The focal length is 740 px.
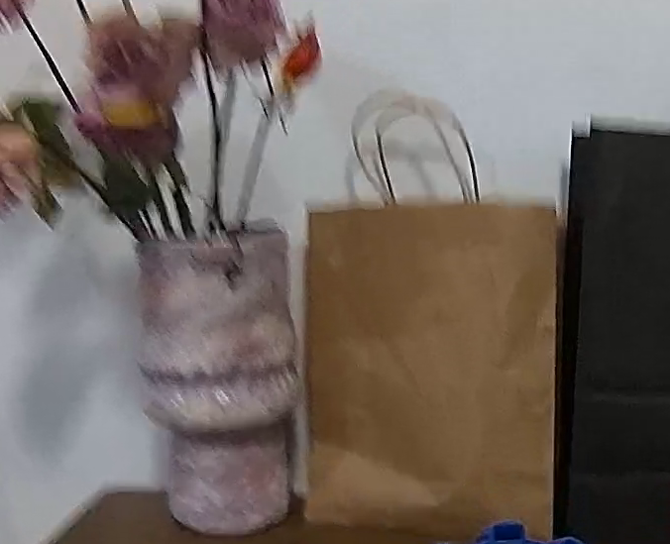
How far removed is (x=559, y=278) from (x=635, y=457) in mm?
153

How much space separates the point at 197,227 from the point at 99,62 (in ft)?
0.664

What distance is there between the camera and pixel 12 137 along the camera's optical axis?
0.486 metres

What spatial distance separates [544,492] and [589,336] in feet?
0.439

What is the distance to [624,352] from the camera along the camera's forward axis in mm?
511

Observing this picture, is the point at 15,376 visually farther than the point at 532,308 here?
Yes

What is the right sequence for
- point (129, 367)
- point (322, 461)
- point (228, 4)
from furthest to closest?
point (129, 367) → point (322, 461) → point (228, 4)

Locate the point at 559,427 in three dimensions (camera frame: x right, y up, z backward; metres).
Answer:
(0.177, -0.122, -0.557)

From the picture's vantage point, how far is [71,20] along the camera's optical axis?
676 mm

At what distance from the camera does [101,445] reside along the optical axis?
72.1 centimetres

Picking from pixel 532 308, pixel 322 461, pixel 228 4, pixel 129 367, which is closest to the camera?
pixel 228 4

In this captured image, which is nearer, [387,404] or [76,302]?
[387,404]

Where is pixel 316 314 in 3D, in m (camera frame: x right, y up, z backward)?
(-0.015, -0.035, -0.625)

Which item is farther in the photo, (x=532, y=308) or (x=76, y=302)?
(x=76, y=302)

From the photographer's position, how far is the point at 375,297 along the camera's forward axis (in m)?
0.601

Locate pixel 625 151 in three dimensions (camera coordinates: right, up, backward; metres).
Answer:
(0.205, 0.094, -0.505)

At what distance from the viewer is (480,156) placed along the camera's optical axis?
62.2 cm

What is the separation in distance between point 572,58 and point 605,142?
127mm

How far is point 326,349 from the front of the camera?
0.620m

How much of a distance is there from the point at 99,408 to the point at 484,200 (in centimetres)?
42.6

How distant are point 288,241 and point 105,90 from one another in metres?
0.247

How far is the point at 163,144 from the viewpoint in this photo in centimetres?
49.9

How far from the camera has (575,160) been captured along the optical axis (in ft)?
1.779
